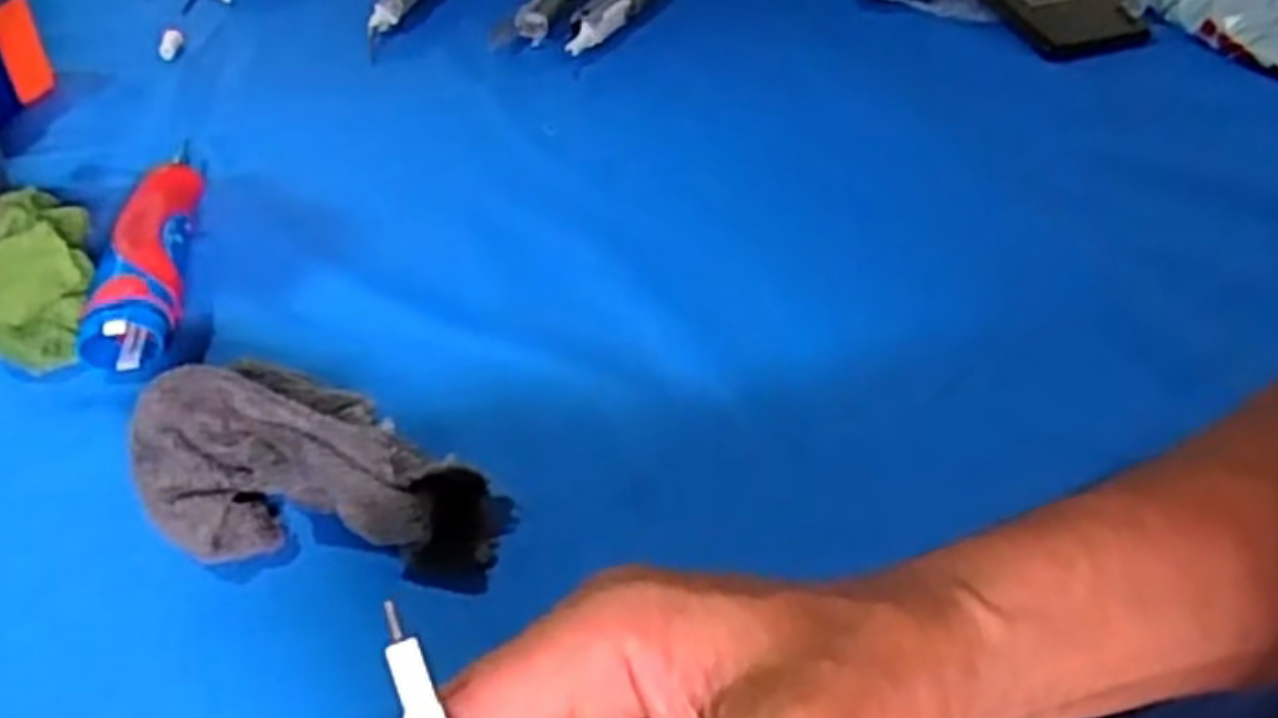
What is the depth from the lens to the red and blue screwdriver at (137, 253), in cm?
50.9
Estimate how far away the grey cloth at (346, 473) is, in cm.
39.0
